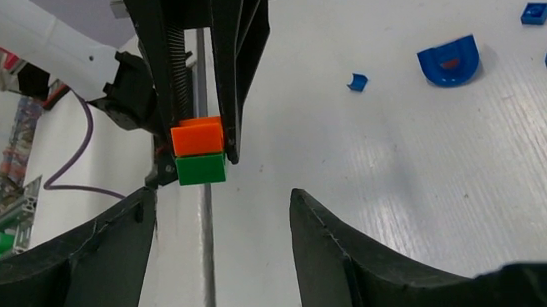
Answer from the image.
The lateral move that lines the hand up with the blue lego located at (448, 64) is one hundred ninety-eight millimetres to the right.
Along where the gripper points, the separation between its tips and the blue lego located at (448, 64) is two hundred five millimetres.
